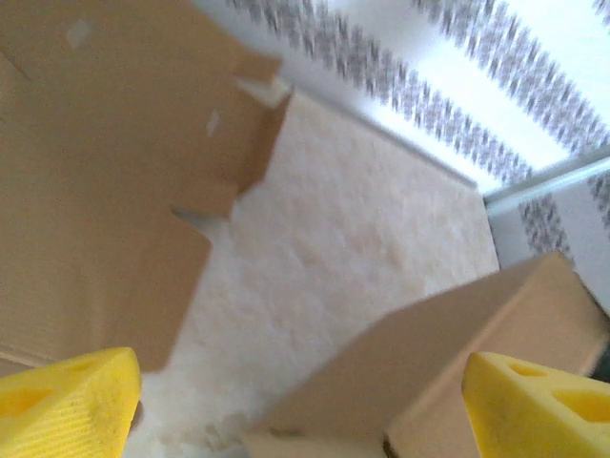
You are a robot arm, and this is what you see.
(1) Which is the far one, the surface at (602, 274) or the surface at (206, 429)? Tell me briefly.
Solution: The farther one is the surface at (602, 274).
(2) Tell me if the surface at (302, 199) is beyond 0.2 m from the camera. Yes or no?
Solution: Yes.
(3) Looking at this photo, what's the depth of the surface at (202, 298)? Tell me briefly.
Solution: It's about 0.340 m away.
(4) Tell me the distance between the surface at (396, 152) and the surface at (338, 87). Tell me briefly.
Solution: Around 0.159 m.
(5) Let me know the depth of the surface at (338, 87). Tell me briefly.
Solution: 0.564 m or so.
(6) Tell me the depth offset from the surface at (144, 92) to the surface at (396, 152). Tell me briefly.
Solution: Around 0.275 m deeper.
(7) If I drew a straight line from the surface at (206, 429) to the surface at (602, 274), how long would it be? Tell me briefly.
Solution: Just about 0.735 m.
